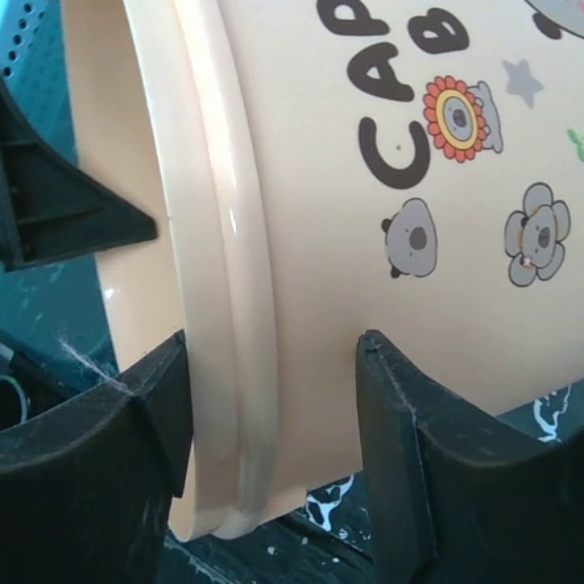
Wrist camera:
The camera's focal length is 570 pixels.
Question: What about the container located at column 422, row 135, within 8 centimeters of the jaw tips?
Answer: yes

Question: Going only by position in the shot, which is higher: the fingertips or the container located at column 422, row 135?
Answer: the container located at column 422, row 135

